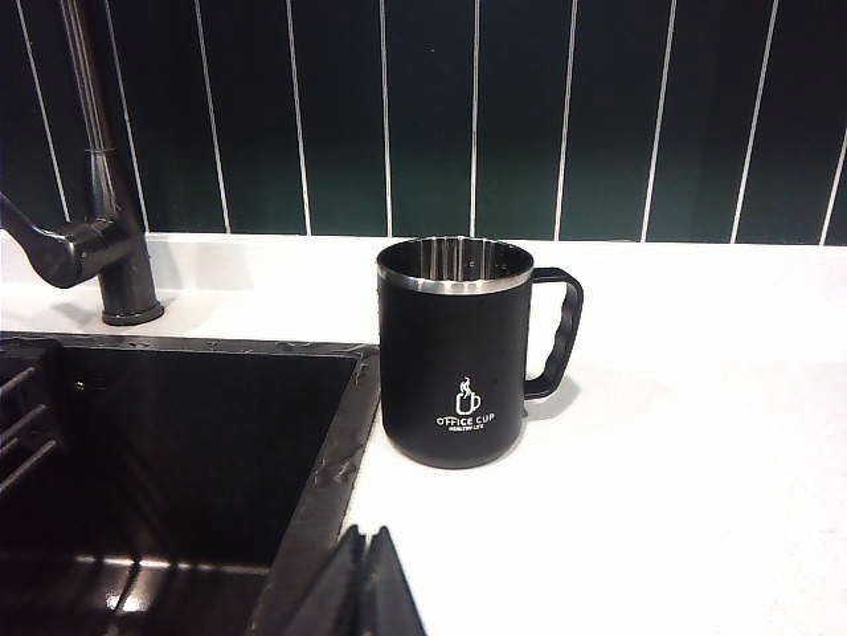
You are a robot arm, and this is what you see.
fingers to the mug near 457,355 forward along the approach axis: 0.183 m
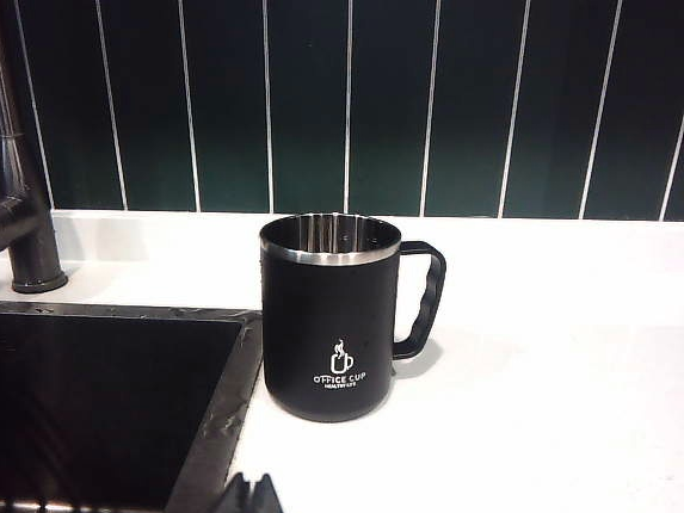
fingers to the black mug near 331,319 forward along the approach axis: 0.183 m
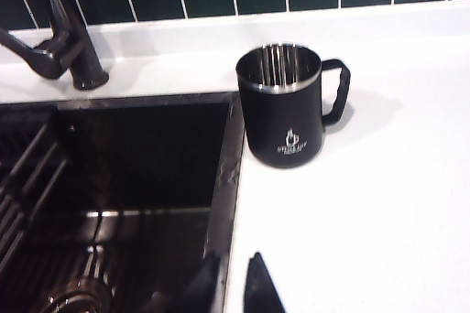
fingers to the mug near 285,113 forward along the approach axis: 0.269 m
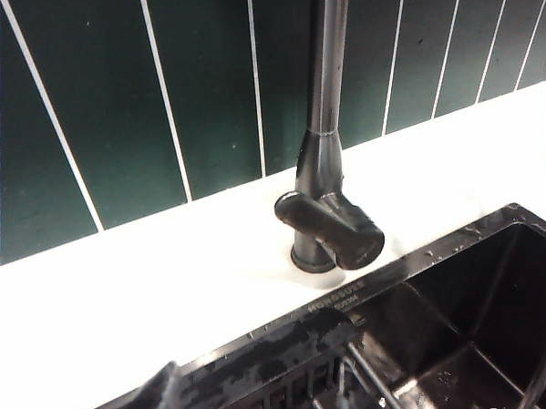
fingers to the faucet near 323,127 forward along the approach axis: 0.235 m
